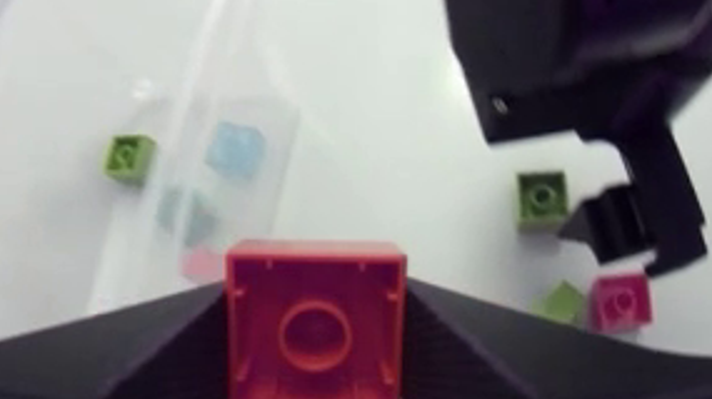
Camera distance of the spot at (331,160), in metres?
0.383 metres
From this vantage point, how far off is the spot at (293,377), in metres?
0.099 metres
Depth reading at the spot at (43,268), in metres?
0.336 metres
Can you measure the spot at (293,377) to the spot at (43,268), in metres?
0.308 metres
